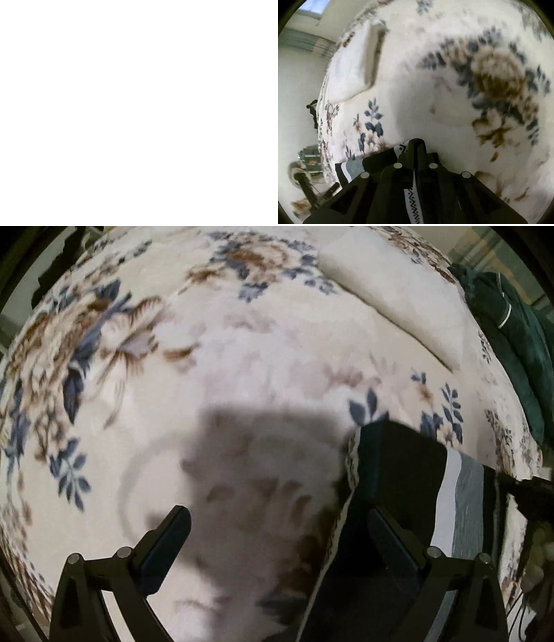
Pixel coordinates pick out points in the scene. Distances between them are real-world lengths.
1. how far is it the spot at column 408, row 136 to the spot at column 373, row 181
Straight line: 2.9 inches.
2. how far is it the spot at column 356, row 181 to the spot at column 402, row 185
Straight line: 1.3 inches.
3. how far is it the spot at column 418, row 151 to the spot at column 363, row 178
Straight line: 2.2 inches.
